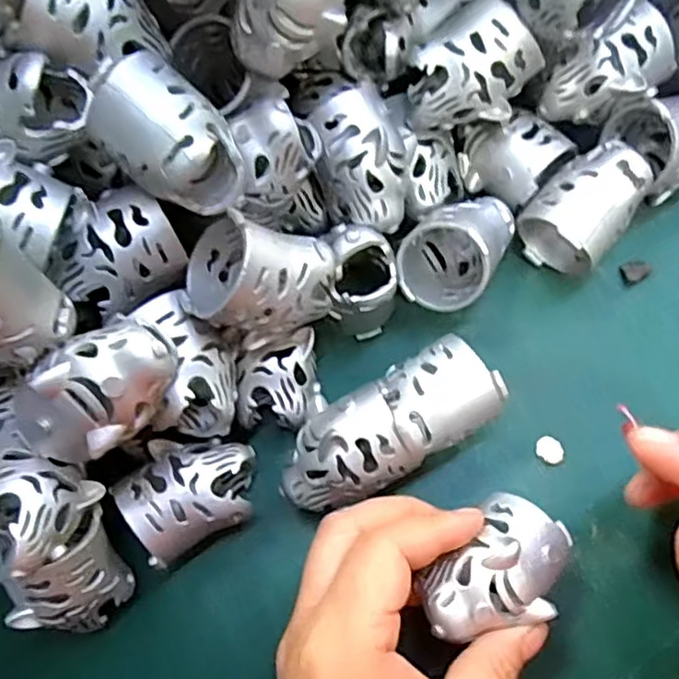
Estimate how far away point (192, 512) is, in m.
0.247
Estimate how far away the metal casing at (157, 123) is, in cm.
22.1
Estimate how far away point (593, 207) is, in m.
0.260
